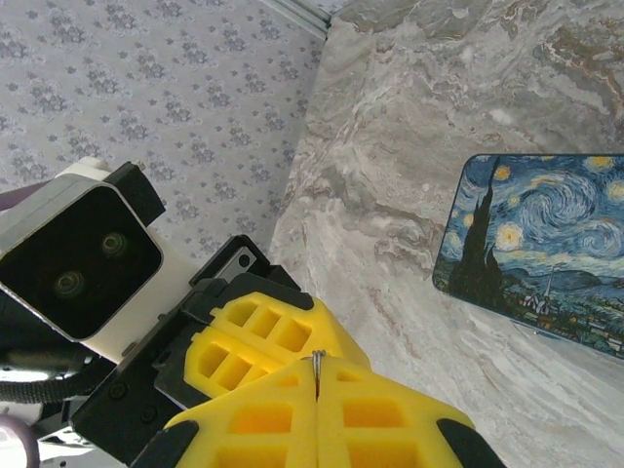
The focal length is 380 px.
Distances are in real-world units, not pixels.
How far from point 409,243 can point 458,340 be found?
0.436 feet

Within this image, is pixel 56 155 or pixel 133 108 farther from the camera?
pixel 133 108

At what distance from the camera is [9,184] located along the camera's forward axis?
22.80 inches

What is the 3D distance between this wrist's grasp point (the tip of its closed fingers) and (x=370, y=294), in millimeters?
431

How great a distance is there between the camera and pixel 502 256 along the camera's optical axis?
300 mm

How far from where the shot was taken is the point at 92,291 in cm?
12.4

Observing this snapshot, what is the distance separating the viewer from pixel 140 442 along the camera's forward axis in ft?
0.444

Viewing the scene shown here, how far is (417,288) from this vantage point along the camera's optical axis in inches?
17.84

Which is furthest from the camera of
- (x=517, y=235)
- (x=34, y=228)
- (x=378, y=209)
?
(x=378, y=209)

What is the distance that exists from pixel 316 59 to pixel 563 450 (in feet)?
2.575

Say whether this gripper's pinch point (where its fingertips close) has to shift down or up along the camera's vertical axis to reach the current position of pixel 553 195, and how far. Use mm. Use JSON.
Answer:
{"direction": "up", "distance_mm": 64}

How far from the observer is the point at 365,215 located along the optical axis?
0.557 metres

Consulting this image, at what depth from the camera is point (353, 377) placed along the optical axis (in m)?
0.081

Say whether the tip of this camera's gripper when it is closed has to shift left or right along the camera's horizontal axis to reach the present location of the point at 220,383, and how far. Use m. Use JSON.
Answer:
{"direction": "left", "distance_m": 0.032}

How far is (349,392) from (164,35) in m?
0.754

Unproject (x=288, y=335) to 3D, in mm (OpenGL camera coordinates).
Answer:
(-9, -36, -135)

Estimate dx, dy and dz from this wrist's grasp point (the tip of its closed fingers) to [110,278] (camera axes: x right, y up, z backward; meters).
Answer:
(-0.071, 0.020, -0.036)

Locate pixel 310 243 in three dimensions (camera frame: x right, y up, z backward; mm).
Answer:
(-6, -17, -659)

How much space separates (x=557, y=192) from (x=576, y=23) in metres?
0.210

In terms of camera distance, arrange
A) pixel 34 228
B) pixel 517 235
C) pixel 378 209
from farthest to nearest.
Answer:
pixel 378 209, pixel 517 235, pixel 34 228

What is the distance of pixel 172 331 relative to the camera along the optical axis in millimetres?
151

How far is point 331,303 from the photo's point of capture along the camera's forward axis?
57.8 centimetres

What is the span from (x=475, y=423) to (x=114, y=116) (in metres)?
0.685

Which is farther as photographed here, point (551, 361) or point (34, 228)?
point (551, 361)

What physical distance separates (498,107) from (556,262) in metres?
0.220

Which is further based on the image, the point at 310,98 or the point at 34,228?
the point at 310,98

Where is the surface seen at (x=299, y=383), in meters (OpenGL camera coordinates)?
(-0.003, -0.031, -0.078)
